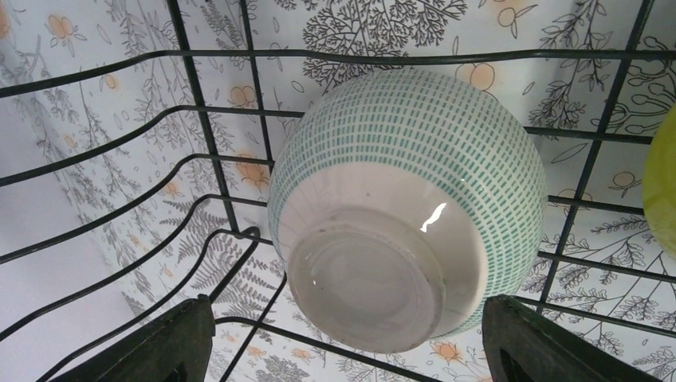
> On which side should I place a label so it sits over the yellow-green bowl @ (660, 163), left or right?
right
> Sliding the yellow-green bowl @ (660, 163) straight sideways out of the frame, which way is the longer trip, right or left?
left
